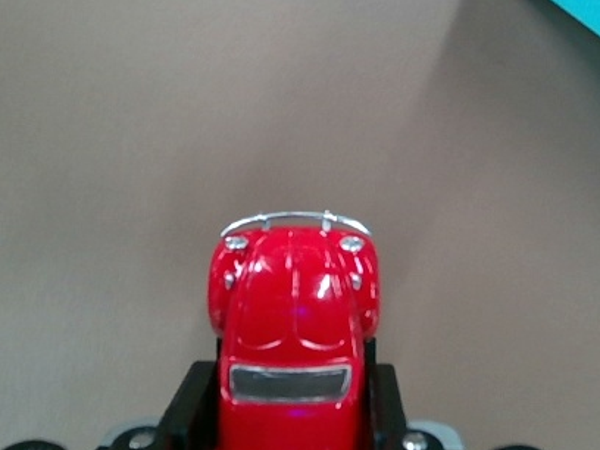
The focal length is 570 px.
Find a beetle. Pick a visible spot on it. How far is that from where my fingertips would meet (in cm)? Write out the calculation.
Where the fingertips would meet: at (295, 396), depth: about 16.4 cm
Beetle: at (294, 297), depth: about 14.0 cm
Ahead = object depth - fingertip depth = 14.0 - 16.4 = -2.4 cm
Right of the fingertips: about 0.1 cm
Down from the fingertips: about -3.3 cm
Total distance = sqrt(ahead^2 + right^2 + down^2) = sqrt((-2.4)^2 + 0.1^2 + (-3.3)^2) = 4.1 cm
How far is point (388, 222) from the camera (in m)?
0.227
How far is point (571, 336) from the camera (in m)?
0.247
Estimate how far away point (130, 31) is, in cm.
20.3
